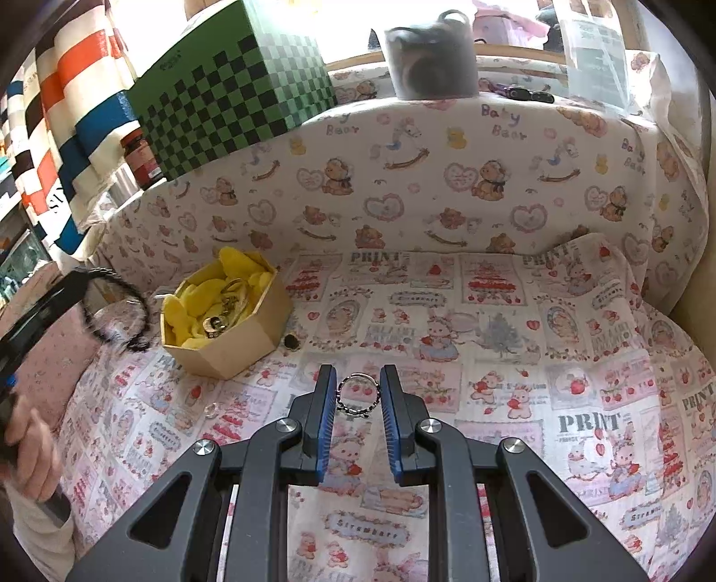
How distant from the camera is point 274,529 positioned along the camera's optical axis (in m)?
0.042

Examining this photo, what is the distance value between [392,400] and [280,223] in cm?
24.2

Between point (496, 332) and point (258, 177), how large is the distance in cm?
25.3

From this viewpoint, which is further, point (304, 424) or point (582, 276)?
point (582, 276)

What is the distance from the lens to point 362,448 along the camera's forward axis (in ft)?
0.468

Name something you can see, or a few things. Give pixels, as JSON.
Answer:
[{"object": "small twisted metal ring", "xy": [357, 396]}]

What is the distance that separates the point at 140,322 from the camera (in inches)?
11.88

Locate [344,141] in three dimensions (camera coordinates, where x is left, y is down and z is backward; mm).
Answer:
(11, -133, -199)

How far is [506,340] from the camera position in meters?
0.171

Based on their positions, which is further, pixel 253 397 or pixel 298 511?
pixel 253 397

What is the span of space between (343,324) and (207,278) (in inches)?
6.37

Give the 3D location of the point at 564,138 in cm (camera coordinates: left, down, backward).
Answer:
(-16.0, -12.8, -13.9)

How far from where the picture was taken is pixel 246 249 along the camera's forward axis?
32.4 centimetres

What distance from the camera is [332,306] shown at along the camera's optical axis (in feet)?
0.769

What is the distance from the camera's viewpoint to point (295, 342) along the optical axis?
0.215 m

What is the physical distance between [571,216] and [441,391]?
195 millimetres

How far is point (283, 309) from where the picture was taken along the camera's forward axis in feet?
0.752
